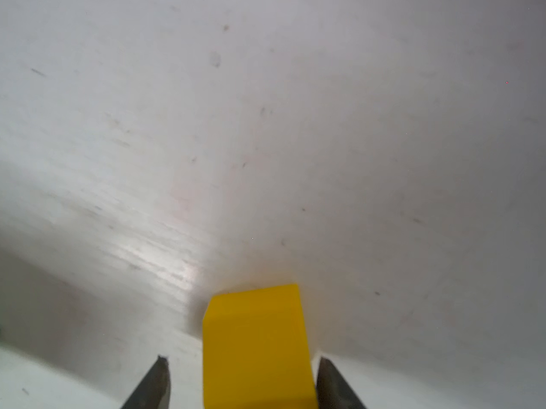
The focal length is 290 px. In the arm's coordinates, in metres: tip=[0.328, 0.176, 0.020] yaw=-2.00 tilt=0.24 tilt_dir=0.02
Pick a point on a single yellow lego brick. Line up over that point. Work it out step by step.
Single yellow lego brick: pixel (255, 357)
Where the gripper would land: (238, 376)
Offset right in the picture ≈ 0.006 m
Offset up in the picture ≈ 0.016 m
Picture right, in the arm's axes = (cos(yaw), sin(yaw)) = (cos(-2.00), sin(-2.00)) = (-0.416, -0.909)
Picture up, in the arm's axes = (-sin(yaw), cos(yaw)) = (0.909, -0.416)
Move = offset right × picture right + offset up × picture up = 0.006 × (-0.416, -0.909) + 0.016 × (0.909, -0.416) = (0.012, -0.012) m
Goal = tip + move = (0.328, 0.176) + (0.012, -0.012) = (0.340, 0.164) m
Length of the move = √(0.012² + (-0.012)²) = 0.017 m
Lined up to begin with (within 0.02 m)? 0.017 < 0.02, so yes
